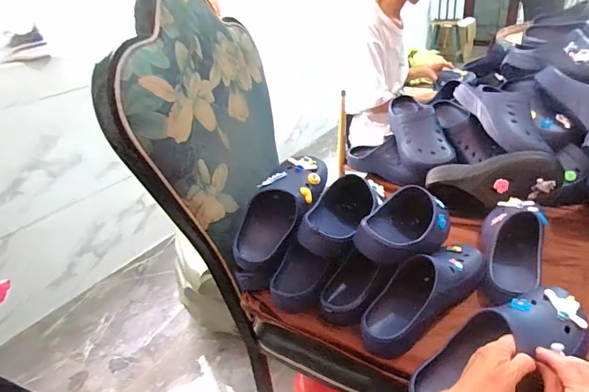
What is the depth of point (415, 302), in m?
0.557
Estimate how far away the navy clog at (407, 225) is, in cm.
63.1
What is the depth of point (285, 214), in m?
0.643
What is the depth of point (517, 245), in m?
0.624
